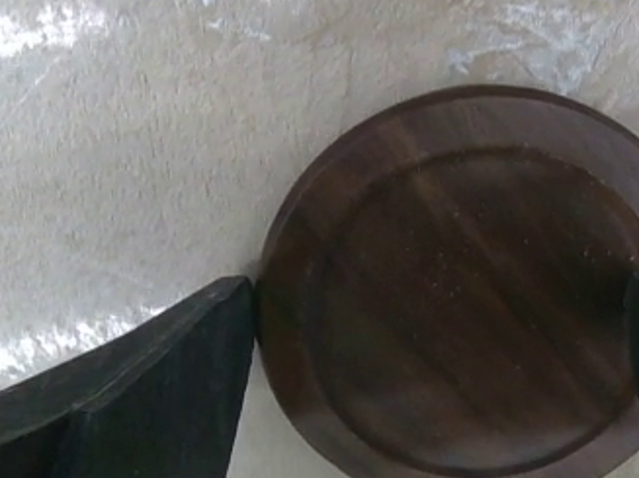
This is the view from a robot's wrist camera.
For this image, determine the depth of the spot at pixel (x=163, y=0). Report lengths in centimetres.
Depth: 14.1 cm.

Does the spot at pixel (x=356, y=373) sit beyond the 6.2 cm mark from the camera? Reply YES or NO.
YES

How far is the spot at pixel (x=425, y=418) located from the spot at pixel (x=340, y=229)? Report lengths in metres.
0.043 m

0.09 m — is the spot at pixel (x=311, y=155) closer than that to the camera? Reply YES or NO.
NO

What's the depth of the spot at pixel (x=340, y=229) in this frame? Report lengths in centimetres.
14.5 cm.

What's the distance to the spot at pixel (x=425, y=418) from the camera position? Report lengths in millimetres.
Estimated at 154 mm.

